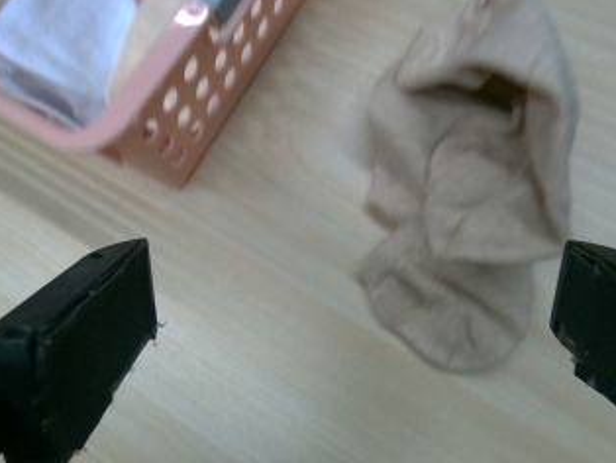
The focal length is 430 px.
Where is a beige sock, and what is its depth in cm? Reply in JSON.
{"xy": [473, 102], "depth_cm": 20.9}
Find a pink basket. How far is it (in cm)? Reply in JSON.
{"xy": [159, 124], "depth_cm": 16.7}
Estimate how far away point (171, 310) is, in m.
0.21
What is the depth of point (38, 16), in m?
0.21
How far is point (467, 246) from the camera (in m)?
0.20
